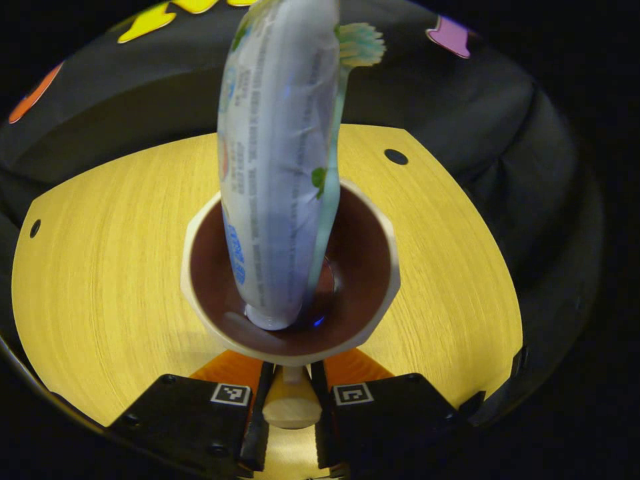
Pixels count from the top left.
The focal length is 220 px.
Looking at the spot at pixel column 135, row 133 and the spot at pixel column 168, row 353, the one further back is the spot at pixel column 135, row 133.
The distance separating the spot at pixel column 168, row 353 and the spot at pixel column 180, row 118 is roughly 45 centimeters.
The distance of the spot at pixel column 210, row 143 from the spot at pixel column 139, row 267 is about 24 centimeters.
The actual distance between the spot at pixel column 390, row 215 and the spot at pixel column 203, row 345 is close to 32 centimeters.
